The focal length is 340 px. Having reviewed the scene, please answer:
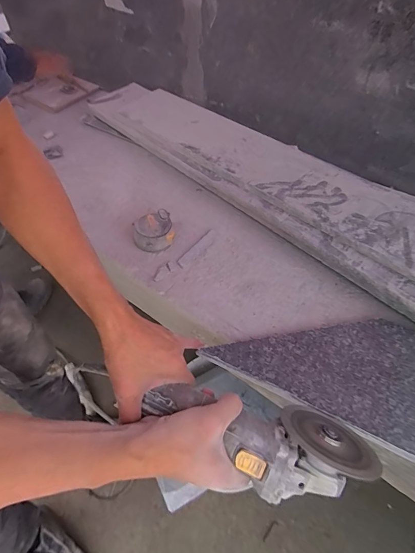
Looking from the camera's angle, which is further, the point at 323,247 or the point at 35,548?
the point at 35,548

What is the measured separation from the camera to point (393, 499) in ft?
3.472

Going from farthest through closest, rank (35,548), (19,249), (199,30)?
(19,249), (35,548), (199,30)

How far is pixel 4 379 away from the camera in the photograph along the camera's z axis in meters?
0.580

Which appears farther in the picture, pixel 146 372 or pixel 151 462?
pixel 146 372

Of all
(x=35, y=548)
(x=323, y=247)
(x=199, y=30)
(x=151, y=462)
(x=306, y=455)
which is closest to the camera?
(x=151, y=462)

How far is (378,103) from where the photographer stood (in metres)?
0.593

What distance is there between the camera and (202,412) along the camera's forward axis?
1.200ft

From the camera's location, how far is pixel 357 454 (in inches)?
14.67

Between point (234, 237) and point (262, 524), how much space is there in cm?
87.3

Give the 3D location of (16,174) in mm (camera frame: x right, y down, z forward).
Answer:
(-201, -108, 338)

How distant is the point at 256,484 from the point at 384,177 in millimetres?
592

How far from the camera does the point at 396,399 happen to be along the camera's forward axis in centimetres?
44.7

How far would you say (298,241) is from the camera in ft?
1.859

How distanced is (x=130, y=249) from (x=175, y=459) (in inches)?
14.69

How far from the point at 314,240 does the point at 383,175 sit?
10.13 inches

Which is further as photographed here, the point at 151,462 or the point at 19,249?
the point at 19,249

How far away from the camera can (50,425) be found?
0.325 m

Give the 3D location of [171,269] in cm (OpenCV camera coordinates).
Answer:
(-6.4, -1.4, 58.7)

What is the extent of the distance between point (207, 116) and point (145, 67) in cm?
25.6

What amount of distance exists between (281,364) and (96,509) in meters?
0.896

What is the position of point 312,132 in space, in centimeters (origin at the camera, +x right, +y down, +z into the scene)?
(22.5, -31.2, 70.6)

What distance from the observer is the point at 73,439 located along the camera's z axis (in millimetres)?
323
